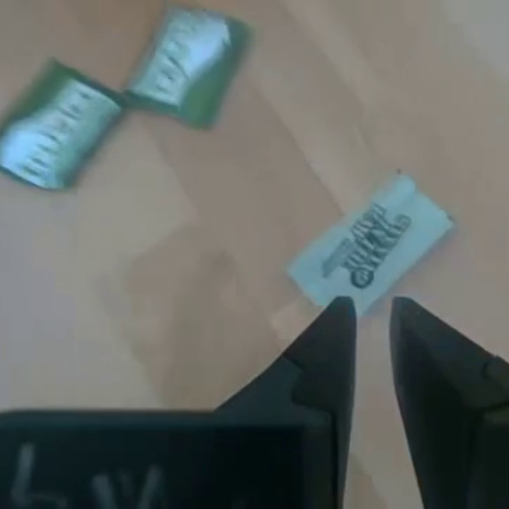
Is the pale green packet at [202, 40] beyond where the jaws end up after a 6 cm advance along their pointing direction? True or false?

True.

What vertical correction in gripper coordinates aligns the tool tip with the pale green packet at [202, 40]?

Go 7.3 cm up.

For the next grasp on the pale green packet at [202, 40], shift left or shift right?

Should be left.

